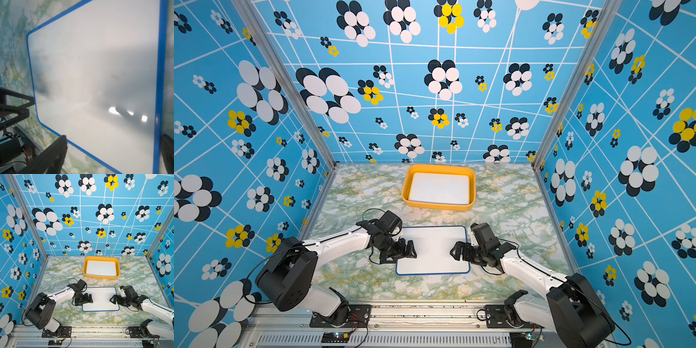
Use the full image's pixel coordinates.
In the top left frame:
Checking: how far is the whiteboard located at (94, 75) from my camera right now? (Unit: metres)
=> 0.130 metres
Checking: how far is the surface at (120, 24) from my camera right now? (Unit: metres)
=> 0.095 metres
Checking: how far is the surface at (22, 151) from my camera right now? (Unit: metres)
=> 0.406 metres
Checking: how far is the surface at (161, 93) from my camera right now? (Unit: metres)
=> 0.076 metres
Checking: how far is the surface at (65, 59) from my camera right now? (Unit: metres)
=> 0.170 metres
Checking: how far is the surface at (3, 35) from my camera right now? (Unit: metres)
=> 0.397 metres
